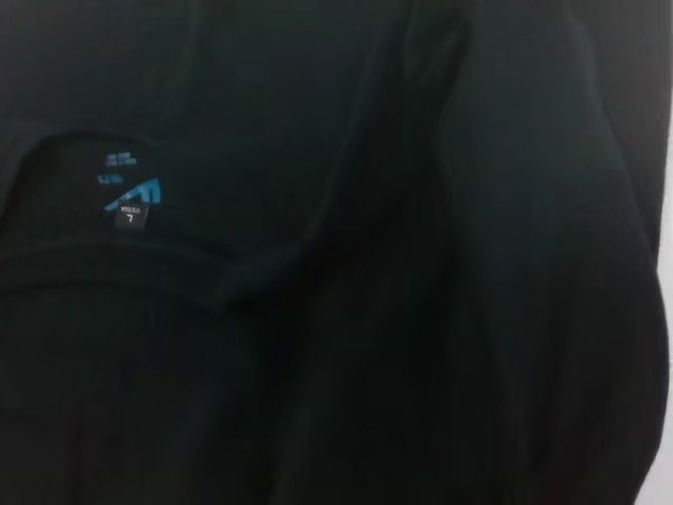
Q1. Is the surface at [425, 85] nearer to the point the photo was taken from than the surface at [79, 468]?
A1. No.

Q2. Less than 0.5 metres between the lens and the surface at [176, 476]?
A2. Yes.

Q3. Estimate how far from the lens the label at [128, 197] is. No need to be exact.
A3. About 0.31 metres.

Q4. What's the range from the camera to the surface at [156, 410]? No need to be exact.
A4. About 0.25 metres.

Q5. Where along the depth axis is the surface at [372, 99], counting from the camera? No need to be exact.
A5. About 0.30 metres.

